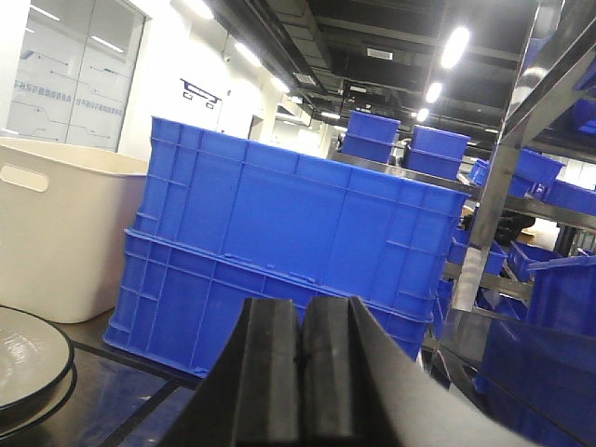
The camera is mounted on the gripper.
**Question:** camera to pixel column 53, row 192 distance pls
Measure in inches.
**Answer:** 24.6 in.

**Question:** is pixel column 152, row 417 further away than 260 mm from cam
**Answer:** Yes.

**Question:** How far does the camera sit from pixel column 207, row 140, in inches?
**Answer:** 23.9 in.

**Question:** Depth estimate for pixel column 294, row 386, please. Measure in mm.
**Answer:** 82 mm.

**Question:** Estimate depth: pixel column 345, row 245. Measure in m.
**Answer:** 0.580 m.

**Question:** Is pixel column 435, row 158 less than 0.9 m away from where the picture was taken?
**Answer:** No.

